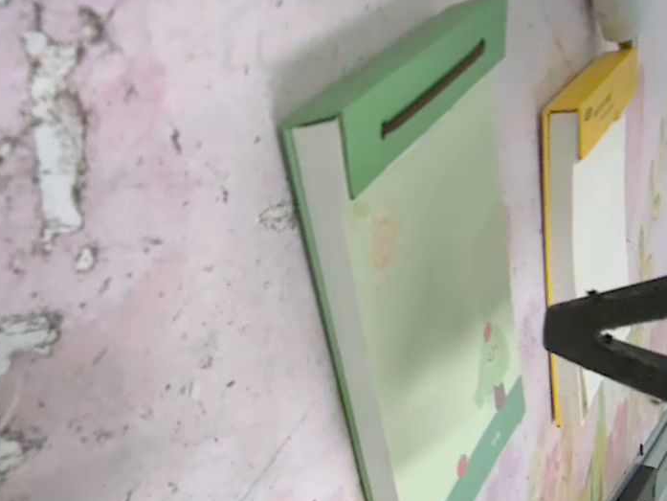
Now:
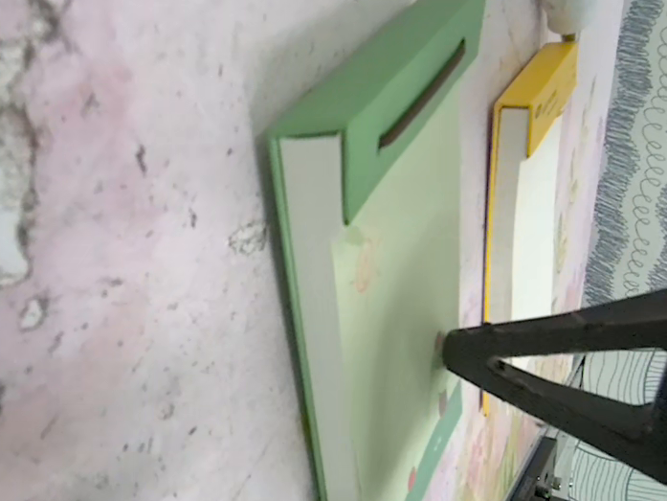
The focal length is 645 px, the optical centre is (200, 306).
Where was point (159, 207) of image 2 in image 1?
[193, 181]
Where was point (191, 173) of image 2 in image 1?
[222, 155]
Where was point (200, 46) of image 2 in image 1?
[226, 49]
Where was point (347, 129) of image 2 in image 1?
[344, 114]
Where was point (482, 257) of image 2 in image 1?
[542, 262]
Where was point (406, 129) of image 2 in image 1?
[412, 119]
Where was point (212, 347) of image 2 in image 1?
[247, 310]
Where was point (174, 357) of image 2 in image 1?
[211, 314]
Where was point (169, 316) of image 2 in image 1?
[205, 277]
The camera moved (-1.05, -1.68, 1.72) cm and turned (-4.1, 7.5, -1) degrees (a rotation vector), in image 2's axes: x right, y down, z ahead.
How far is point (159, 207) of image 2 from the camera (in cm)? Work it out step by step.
Match in image 1: (193, 181)
Lens distortion: small, but non-square pixels can throw off triangulation
Estimated depth ≈ 10.7 cm
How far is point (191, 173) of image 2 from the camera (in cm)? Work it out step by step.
Match in image 1: (222, 155)
Lens distortion: small, but non-square pixels can throw off triangulation
Estimated depth ≈ 11.2 cm
